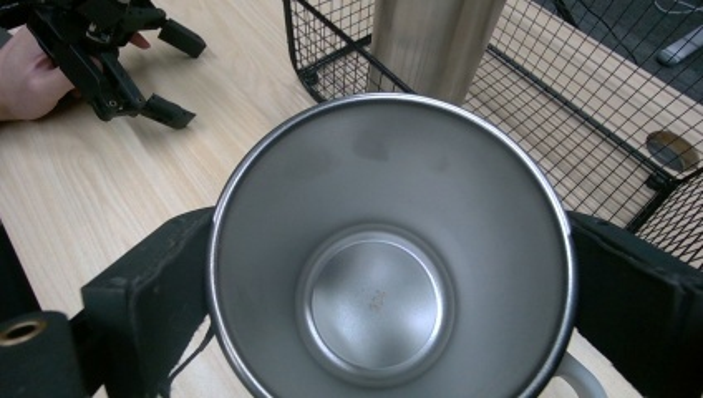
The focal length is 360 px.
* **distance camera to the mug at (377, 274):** 11 cm.
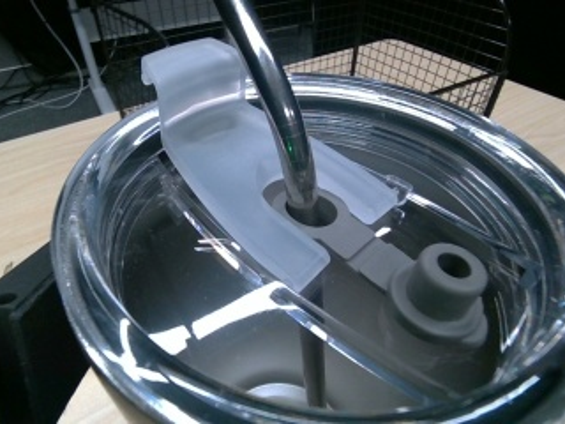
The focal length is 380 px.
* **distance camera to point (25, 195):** 37 cm.
